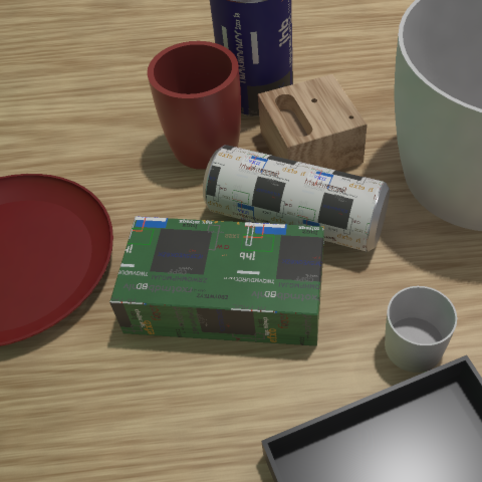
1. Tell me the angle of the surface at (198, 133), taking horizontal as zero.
87 degrees.
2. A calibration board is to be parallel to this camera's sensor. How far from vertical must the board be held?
52 degrees.
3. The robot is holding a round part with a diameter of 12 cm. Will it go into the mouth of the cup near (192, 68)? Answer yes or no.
No.
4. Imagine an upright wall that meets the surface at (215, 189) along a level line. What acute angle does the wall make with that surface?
31 degrees.
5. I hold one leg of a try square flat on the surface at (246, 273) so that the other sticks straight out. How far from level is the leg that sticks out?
90 degrees.
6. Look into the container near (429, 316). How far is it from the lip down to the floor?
4 cm.
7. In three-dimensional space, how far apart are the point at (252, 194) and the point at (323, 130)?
9 cm.
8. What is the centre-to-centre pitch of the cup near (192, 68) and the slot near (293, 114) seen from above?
8 cm.
